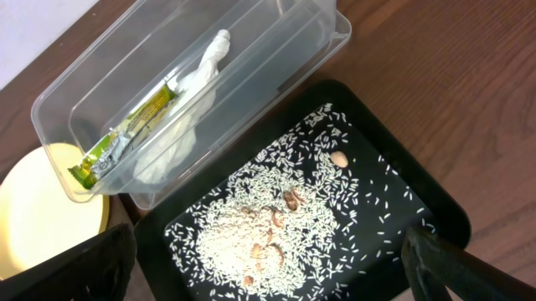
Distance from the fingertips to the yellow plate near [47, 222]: 39.6 cm.
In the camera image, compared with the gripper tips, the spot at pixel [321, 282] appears lower.
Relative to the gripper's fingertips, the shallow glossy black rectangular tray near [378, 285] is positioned 10.2 cm to the right, 14.3 cm down and 10.0 cm forward.
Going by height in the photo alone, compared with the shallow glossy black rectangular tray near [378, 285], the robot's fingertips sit higher.
